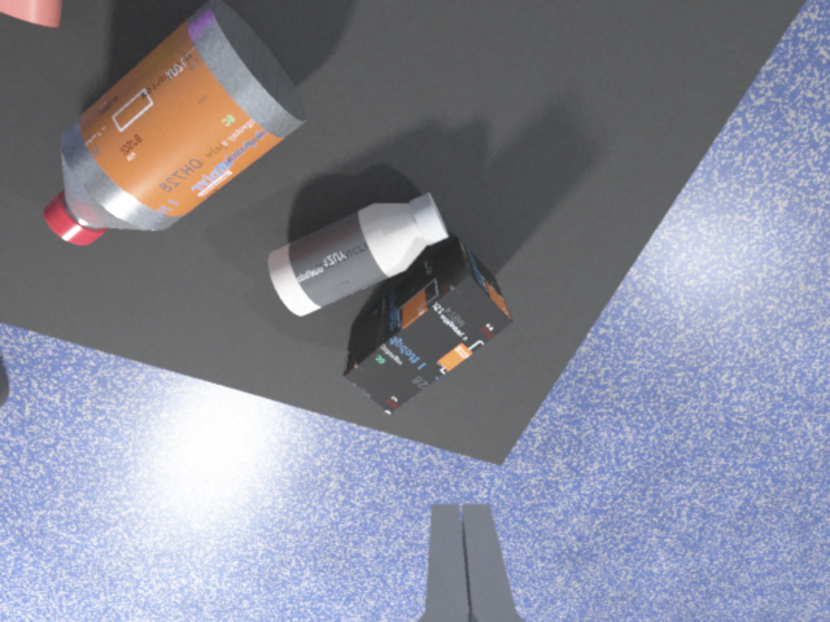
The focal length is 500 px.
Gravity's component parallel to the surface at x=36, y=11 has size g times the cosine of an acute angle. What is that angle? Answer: 39°
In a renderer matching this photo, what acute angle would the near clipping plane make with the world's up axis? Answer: 62°
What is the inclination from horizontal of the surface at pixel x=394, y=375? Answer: 0°
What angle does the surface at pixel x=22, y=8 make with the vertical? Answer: 61°
